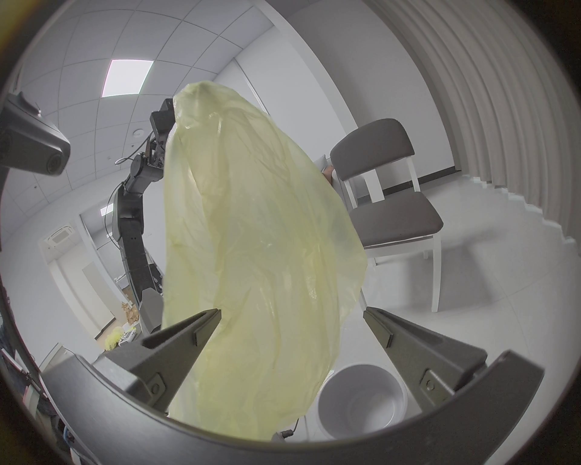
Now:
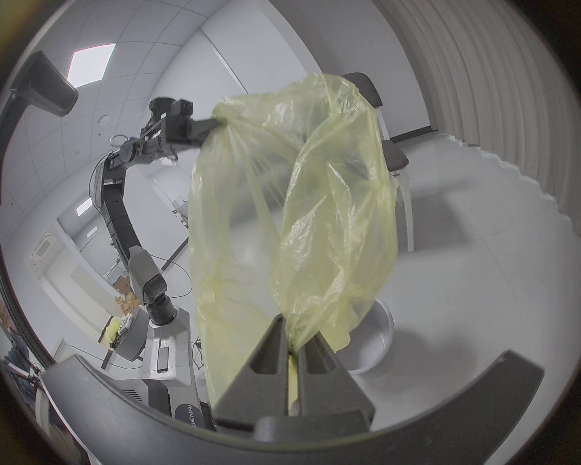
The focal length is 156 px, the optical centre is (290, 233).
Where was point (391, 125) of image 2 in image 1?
[415, 166]
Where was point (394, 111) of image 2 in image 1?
[419, 152]
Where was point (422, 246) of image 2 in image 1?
[446, 306]
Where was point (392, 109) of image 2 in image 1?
[417, 150]
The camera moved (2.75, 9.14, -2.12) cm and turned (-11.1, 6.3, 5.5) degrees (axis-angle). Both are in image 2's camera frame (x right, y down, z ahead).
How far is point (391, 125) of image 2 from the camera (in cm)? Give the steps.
In image 1: (415, 166)
Lens distortion: too large to triangulate
Estimated depth ≈ 150.0 cm
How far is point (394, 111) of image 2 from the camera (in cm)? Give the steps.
In image 1: (419, 152)
Lens distortion: too large to triangulate
Estimated depth ≈ 137.3 cm
